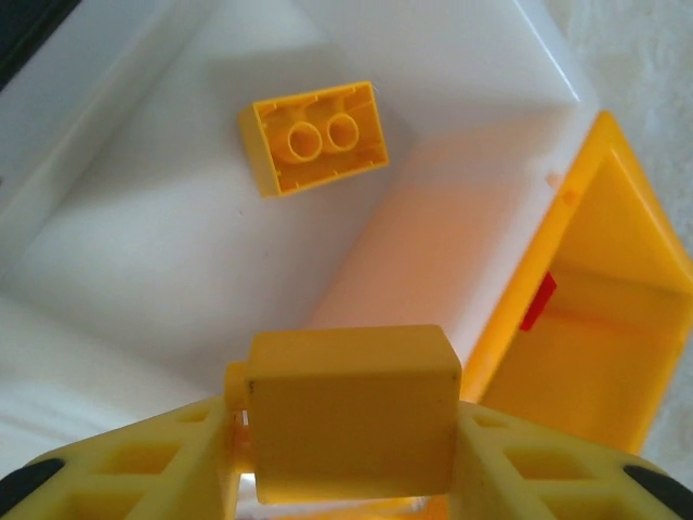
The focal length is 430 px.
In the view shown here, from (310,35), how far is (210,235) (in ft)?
0.291

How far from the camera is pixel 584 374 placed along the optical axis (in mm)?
203

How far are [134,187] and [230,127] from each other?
4.0cm

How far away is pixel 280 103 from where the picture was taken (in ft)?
0.467

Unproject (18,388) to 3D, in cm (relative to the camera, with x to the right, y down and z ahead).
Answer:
(-10.4, 4.0, 13.6)

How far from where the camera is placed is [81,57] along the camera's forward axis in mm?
71

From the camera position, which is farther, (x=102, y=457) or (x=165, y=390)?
(x=165, y=390)

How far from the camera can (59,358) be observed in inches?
5.54

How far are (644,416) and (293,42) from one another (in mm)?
213

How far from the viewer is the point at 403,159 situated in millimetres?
192

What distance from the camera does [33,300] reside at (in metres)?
0.136

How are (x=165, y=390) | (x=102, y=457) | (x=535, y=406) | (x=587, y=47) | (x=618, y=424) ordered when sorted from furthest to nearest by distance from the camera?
(x=587, y=47), (x=535, y=406), (x=618, y=424), (x=165, y=390), (x=102, y=457)

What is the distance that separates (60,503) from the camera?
0.055m

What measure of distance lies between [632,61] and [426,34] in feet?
0.722

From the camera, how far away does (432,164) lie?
17.4 cm

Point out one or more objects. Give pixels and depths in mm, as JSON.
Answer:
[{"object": "yellow brick", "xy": [352, 417], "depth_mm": 74}, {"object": "white bin", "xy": [162, 281], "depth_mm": 153}]

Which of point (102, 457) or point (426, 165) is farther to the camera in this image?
point (426, 165)

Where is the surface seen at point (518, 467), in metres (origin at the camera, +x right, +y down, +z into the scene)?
(0.030, 0.034, 0.071)
